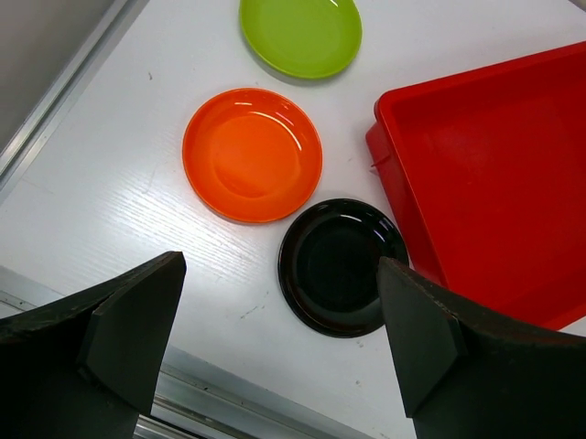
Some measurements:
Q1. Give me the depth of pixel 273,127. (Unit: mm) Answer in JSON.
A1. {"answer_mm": 405}

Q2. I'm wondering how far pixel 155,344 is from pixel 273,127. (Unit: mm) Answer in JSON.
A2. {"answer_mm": 321}

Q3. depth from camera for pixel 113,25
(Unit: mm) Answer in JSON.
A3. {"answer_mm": 394}

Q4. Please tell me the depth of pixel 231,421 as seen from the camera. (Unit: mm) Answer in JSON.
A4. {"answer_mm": 360}

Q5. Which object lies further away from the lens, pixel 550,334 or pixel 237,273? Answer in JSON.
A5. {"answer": "pixel 237,273"}

